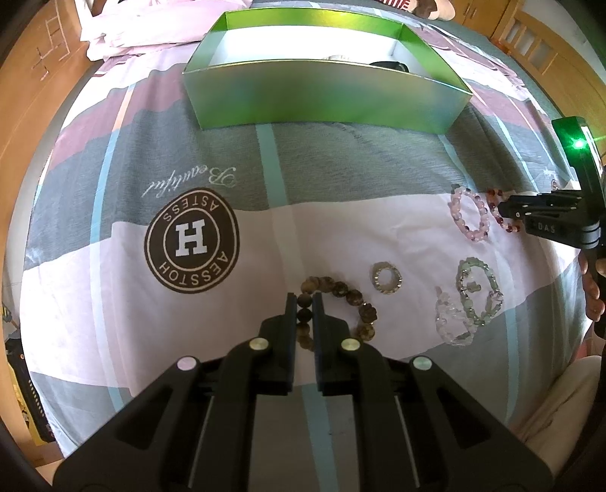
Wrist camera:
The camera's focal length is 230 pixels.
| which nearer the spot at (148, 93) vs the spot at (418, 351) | The spot at (418, 351) |
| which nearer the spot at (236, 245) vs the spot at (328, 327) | The spot at (328, 327) |
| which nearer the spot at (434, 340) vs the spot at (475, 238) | The spot at (434, 340) |
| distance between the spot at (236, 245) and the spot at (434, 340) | 17.1 centimetres |
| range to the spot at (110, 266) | 13.7 centimetres |
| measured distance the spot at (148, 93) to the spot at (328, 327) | 35.0 centimetres |
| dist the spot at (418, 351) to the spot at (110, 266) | 24.9 centimetres |
